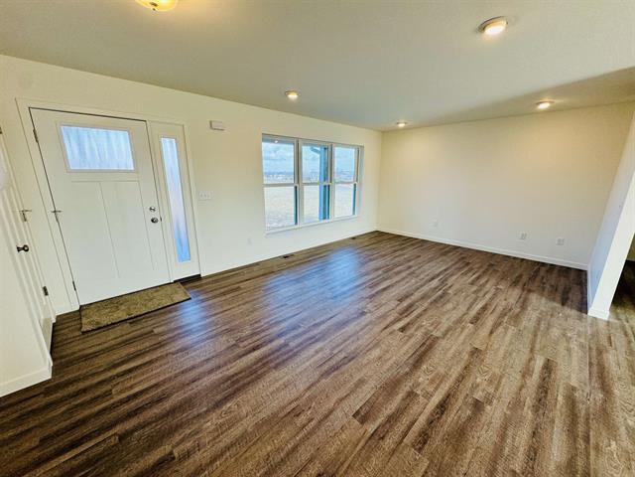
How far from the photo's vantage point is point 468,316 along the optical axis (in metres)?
2.73

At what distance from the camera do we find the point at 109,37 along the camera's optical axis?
1868 millimetres

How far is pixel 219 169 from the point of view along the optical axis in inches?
142

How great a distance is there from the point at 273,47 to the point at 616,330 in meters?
4.16

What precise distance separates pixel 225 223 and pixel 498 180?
4.86 m

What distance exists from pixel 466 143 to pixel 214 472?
19.1 feet

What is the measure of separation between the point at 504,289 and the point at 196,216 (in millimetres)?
4279

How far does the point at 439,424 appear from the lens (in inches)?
61.6

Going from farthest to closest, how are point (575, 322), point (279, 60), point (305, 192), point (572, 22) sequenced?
point (305, 192) > point (575, 322) > point (279, 60) > point (572, 22)

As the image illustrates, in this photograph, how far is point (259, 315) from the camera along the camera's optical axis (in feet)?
8.99

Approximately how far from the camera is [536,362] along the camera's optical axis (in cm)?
208

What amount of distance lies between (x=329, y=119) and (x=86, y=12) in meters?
3.65

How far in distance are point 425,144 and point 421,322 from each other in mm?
4253

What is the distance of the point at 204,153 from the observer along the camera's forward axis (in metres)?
3.43

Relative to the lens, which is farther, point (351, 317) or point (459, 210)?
point (459, 210)

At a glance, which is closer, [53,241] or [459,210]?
[53,241]

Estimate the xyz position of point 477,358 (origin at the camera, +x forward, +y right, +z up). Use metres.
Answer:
(2.12, 1.36, -1.01)

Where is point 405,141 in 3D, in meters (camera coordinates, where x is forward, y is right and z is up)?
(5.76, 2.01, 2.22)

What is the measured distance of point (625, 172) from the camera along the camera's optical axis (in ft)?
9.34

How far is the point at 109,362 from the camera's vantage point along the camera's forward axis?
2064 millimetres

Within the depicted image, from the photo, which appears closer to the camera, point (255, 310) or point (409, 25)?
point (409, 25)

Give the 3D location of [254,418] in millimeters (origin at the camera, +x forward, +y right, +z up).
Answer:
(1596, -400, -1144)

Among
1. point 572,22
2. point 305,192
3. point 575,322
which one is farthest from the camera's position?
point 305,192
